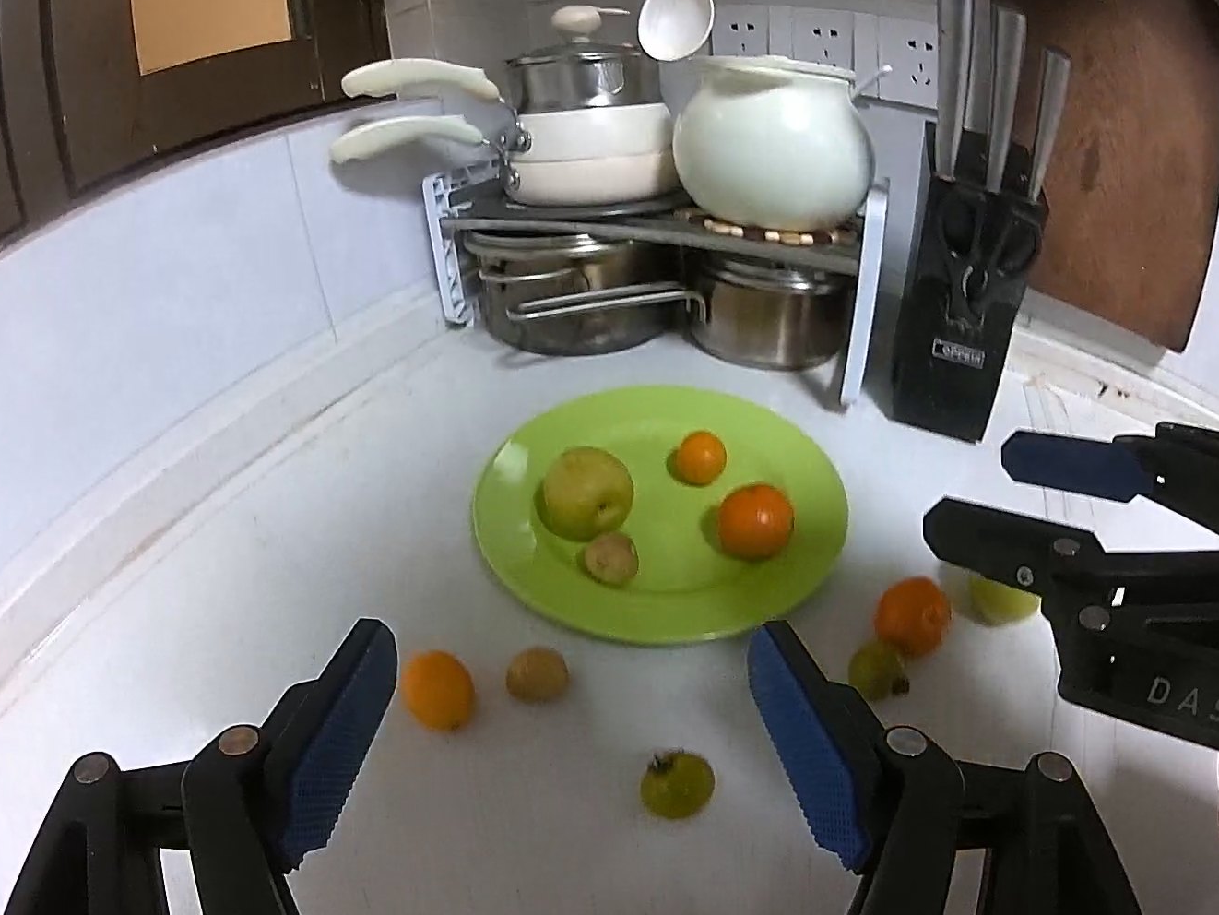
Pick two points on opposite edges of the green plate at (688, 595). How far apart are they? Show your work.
Real size ≈ 21.4 cm
Edges: (472, 515), (846, 515)
Size in the image = 846 − 472 = 374 px
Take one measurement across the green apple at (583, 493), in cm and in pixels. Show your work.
Real size ≈ 4.8 cm
Edges: (542, 493), (633, 493)
Size in the image = 633 − 542 = 91 px
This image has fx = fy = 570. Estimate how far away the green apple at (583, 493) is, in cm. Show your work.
Depth = focal length × real size / size in the image = 570 × 4.8 / 91 = 30.1 cm
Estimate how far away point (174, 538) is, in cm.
35.1
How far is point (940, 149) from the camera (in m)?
0.252
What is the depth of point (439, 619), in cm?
28.8
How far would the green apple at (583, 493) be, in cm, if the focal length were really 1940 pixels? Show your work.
Depth = focal length × real size / size in the image = 1940 × 4.8 / 91 = 102.3 cm
